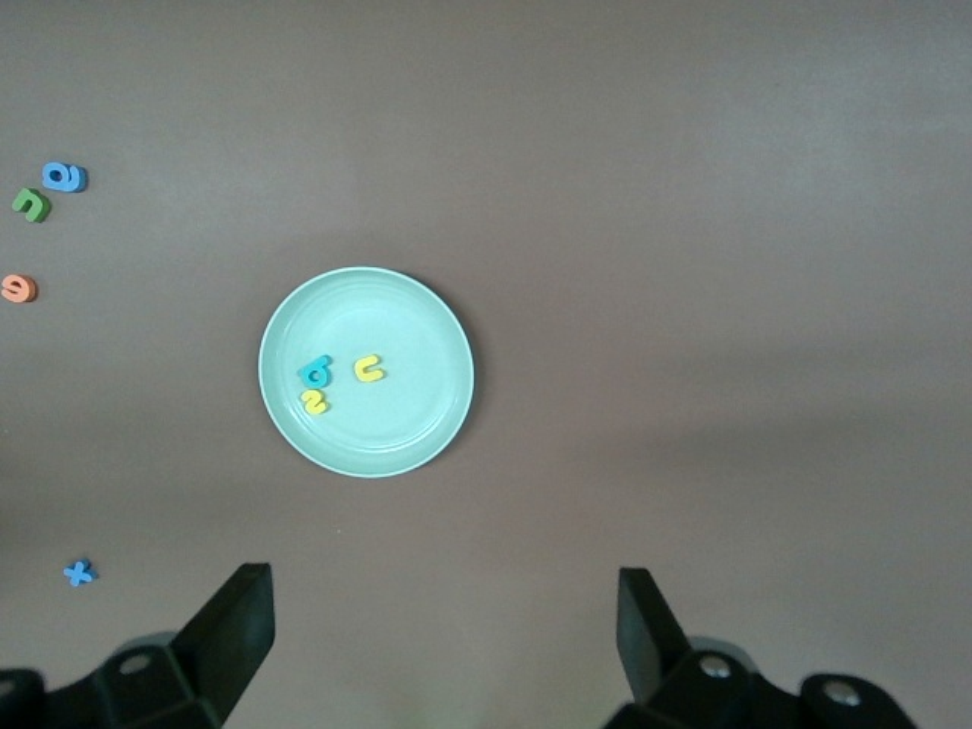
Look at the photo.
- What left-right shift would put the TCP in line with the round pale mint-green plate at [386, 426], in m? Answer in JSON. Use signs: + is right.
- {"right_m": -0.086}
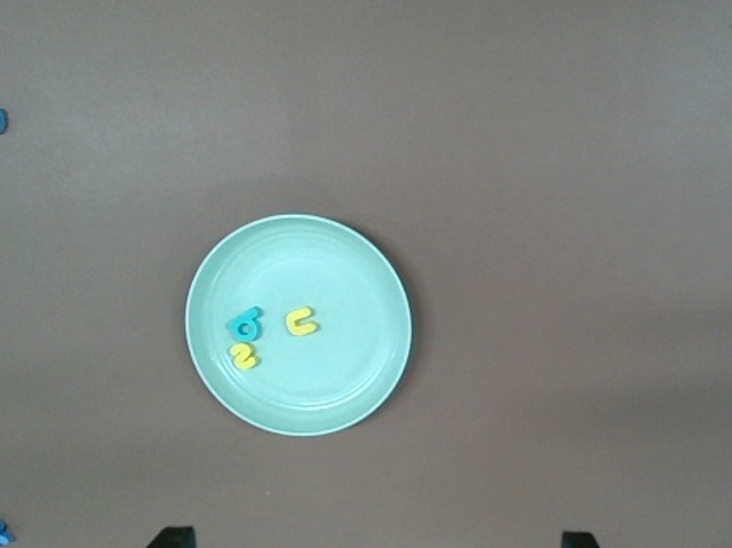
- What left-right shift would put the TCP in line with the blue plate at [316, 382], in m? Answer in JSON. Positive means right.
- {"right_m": -0.086}
